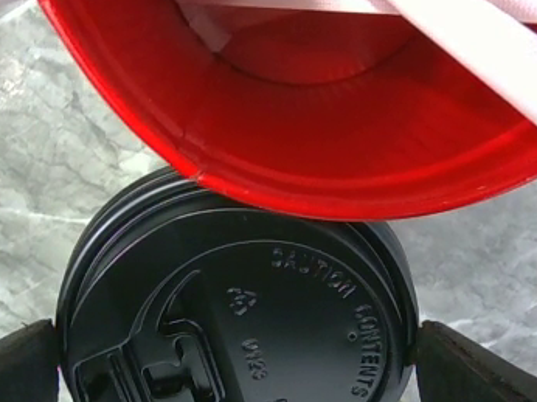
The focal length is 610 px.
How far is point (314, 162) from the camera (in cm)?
11.2
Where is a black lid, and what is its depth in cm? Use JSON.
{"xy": [238, 336], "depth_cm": 13.8}
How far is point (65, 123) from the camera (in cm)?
23.8
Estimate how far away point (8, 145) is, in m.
0.242
